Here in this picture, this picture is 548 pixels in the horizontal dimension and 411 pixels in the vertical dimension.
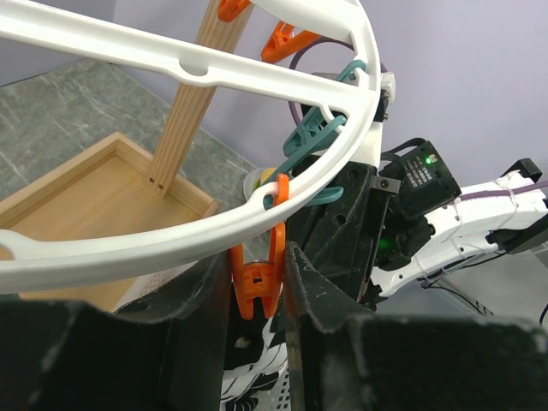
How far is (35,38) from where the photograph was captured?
105mm

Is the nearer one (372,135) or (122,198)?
(372,135)

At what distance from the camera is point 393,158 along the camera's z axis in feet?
1.018

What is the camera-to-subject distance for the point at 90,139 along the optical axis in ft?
2.089

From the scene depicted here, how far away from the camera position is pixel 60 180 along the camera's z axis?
0.518 metres

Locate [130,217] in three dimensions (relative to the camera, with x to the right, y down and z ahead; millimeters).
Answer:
(-248, 16, 581)

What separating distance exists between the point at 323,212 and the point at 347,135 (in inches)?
3.32

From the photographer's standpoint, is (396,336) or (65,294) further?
(65,294)

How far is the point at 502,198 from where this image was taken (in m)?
0.404

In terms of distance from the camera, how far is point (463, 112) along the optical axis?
653 millimetres

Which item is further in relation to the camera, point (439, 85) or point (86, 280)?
point (439, 85)

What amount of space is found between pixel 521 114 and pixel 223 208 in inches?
23.79

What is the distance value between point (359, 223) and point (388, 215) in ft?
0.381

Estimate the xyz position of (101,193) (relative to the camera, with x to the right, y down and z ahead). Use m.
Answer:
(-0.298, -0.025, 0.579)

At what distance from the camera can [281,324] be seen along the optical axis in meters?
0.188

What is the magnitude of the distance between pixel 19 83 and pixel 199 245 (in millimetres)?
747

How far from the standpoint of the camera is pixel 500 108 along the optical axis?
62.9 centimetres
